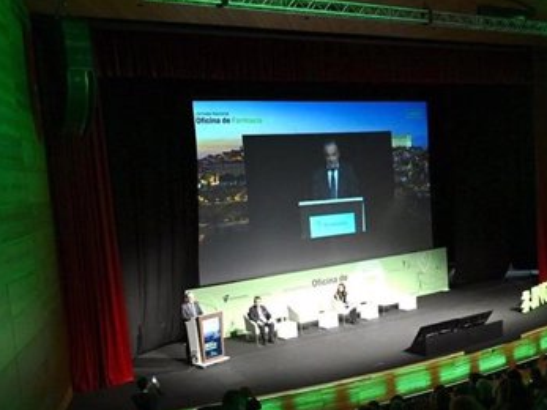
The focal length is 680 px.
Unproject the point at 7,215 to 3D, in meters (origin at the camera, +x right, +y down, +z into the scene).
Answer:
(-2.20, 0.10, 5.77)

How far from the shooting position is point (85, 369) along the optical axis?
27.1 feet

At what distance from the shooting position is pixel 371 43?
11.0m

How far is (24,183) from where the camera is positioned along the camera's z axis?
6.64m

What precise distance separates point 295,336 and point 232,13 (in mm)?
4646

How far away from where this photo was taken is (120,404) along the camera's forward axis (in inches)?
295

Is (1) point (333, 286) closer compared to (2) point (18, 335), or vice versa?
(2) point (18, 335)

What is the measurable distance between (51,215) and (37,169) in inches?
31.7

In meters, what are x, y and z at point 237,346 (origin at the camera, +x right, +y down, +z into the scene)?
(-0.52, 2.05, 9.77)

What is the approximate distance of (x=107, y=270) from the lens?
877cm

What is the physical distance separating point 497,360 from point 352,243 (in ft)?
11.2

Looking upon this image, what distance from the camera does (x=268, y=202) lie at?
10.6 meters

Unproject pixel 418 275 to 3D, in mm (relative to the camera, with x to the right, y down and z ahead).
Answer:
(2698, 1306, 12399)

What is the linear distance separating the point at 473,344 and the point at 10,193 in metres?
5.96

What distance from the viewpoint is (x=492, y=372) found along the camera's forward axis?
28.7 feet

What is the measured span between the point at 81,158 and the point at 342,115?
460cm

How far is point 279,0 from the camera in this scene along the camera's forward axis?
8.21m

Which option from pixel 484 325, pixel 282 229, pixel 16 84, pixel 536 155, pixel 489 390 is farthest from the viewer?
pixel 536 155

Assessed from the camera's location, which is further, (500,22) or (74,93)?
(500,22)

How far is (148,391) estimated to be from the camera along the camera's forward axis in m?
6.66

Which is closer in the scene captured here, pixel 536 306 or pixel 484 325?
pixel 484 325

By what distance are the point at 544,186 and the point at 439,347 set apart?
6.11 m

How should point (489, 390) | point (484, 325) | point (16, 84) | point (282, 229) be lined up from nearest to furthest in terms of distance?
point (489, 390) → point (16, 84) → point (484, 325) → point (282, 229)
